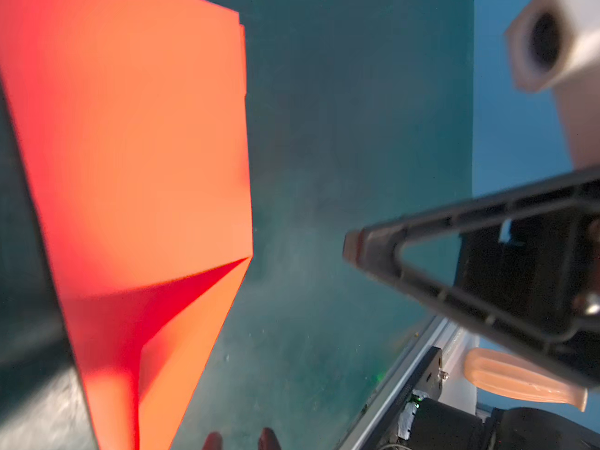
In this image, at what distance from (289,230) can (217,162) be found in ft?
0.207

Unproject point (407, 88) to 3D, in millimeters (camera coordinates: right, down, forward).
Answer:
(88, -108, 298)

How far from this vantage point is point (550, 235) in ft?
0.378

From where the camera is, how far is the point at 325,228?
0.717ft

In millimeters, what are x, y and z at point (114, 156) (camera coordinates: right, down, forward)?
(-70, -24, 107)

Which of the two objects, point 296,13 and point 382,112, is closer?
point 296,13

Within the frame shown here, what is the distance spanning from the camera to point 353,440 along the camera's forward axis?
0.270m

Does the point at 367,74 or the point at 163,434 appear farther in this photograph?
the point at 367,74

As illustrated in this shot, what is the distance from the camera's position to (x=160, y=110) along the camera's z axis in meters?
0.121

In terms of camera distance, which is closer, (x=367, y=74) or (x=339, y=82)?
(x=339, y=82)

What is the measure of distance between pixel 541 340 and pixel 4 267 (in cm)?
17.4

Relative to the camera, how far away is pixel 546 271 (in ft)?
0.376

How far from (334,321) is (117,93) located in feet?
0.640

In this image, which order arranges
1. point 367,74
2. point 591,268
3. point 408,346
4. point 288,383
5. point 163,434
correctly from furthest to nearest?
point 408,346 > point 367,74 > point 288,383 > point 163,434 > point 591,268

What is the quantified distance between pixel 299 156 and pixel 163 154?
0.089m

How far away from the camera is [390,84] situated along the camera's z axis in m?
0.274

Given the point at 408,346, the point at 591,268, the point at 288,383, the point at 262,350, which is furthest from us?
the point at 408,346

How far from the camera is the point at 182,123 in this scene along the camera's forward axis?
128 mm

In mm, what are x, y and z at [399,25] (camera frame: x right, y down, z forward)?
(75, -147, 278)

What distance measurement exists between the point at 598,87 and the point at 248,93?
0.133 meters

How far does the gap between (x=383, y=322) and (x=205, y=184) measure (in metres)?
0.226

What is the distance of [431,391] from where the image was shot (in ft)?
1.259

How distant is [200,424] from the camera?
0.479 ft
